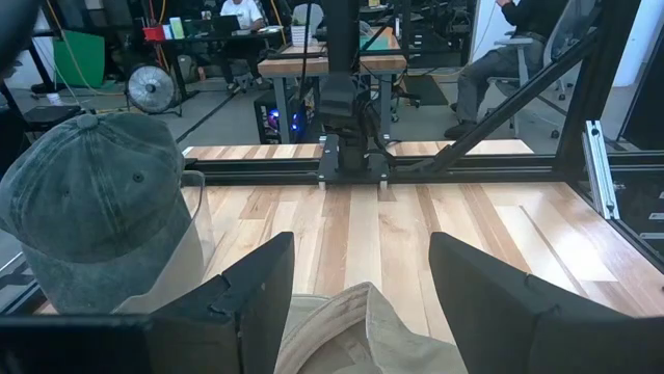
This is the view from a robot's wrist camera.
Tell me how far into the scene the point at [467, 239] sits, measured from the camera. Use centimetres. 45.7 centimetres
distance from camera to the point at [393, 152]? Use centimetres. 71.0 centimetres
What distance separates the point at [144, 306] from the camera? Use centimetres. 30.6 centimetres
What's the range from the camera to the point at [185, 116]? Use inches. 146.9 inches
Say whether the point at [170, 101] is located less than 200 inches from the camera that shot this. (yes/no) yes
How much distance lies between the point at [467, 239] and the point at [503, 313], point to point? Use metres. 0.419 metres
